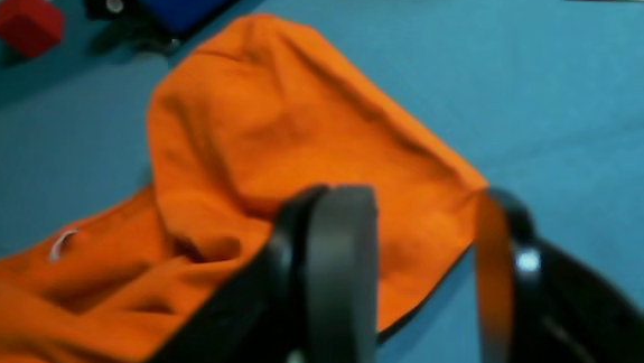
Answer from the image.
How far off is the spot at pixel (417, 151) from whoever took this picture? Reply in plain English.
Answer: Seen from the camera, the spot at pixel (417, 151) lies at a depth of 25.0 centimeters.
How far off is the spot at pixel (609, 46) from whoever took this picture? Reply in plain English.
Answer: Seen from the camera, the spot at pixel (609, 46) lies at a depth of 24.3 centimeters.
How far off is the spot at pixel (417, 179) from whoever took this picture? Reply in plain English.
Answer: Seen from the camera, the spot at pixel (417, 179) lies at a depth of 25.0 centimeters.
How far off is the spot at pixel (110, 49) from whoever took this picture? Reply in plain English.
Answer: Seen from the camera, the spot at pixel (110, 49) lies at a depth of 44.2 centimeters.
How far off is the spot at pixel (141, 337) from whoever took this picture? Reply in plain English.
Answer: Seen from the camera, the spot at pixel (141, 337) lies at a depth of 27.9 centimeters.
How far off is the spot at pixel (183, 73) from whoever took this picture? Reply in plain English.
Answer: Seen from the camera, the spot at pixel (183, 73) lies at a depth of 29.4 centimeters.
